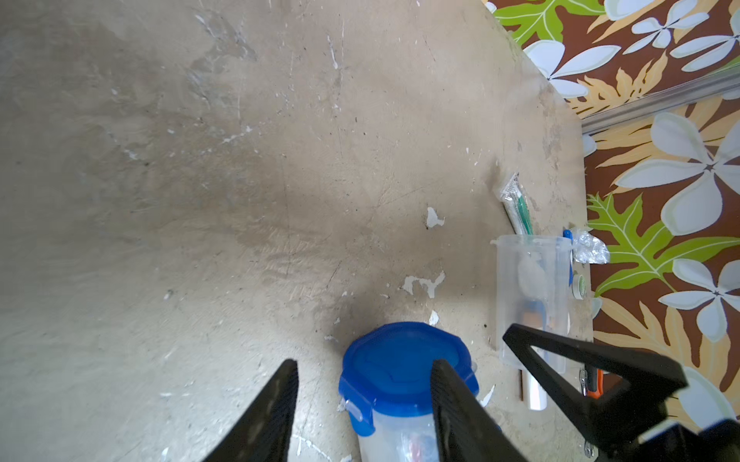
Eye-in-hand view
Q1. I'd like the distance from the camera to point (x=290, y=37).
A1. 198 millimetres.

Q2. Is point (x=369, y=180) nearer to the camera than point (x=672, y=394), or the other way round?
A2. Point (x=672, y=394).

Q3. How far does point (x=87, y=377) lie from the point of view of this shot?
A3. 123 millimetres.

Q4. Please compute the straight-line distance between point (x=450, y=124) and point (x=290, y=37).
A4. 197 millimetres.

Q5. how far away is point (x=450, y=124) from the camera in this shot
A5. 313 millimetres.

